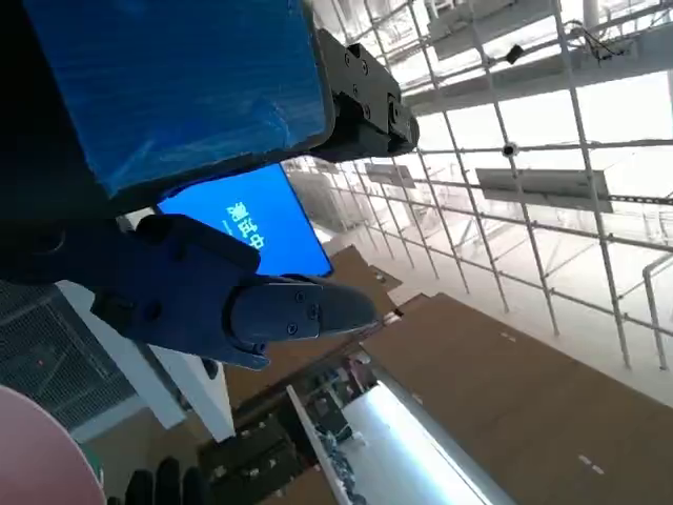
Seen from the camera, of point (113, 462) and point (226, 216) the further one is point (113, 462).
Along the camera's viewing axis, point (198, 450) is 3.0 metres out.
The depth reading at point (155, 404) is 1.0 metres.
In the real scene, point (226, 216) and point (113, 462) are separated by 1.4 metres, point to point.
